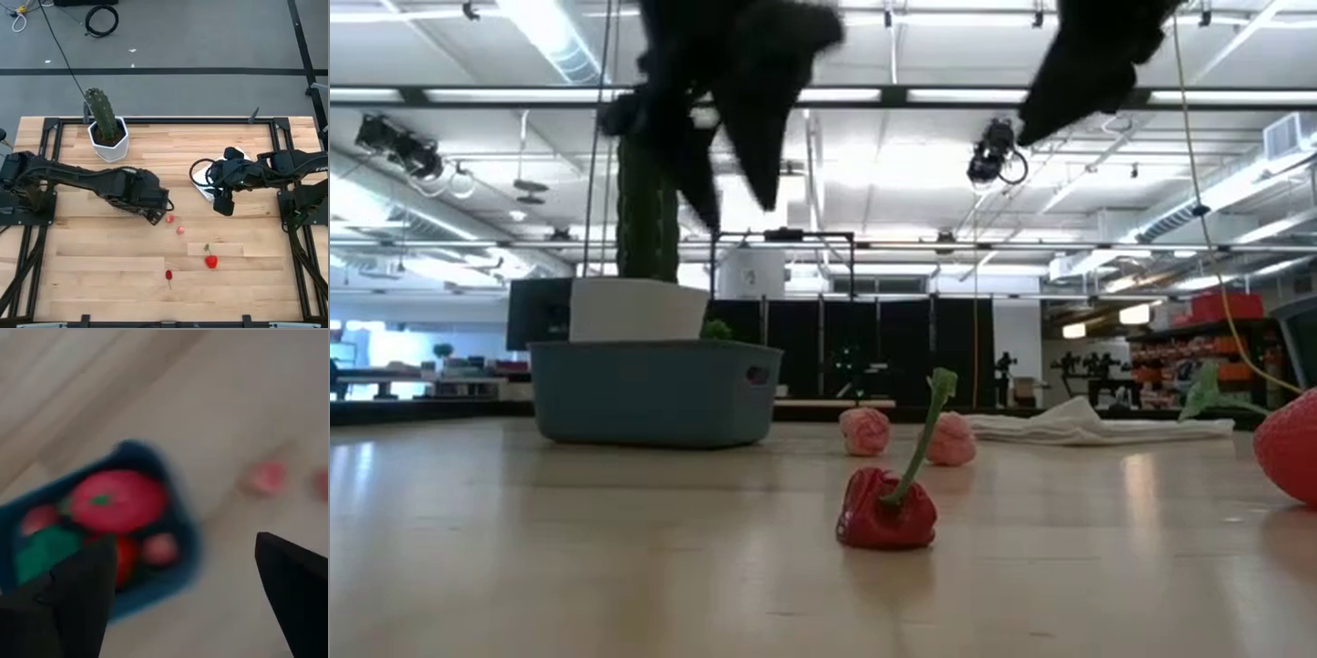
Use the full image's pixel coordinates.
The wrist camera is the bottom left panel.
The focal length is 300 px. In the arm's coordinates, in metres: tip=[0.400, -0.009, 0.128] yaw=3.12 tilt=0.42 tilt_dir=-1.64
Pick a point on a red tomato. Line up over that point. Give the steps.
Red tomato: pixel (116, 500)
Going straight down, the gripper lands at: (172, 532)
Gap right in the picture ≈ -0.038 m
Gap up in the picture ≈ 0.023 m
Picture right, in the arm's axes = (cos(yaw), sin(yaw)) = (cos(3.12), sin(3.12)) = (-1.000, 0.022)
Picture up, in the arm's axes = (-sin(yaw), cos(yaw)) = (-0.022, -1.000)
Move = gap right · picture right + gap up · picture up = -0.038 · (-1.000, 0.022) + 0.023 · (-0.022, -1.000) = (0.037, -0.024) m
Target = tip + move = (0.400, -0.009) + (0.037, -0.024) = (0.437, -0.033) m
Distance to move = √(0.037² + (-0.024)²) = 0.044 m
Already lined up (within 0.02 m)? 0.044 ≥ 0.02, so no
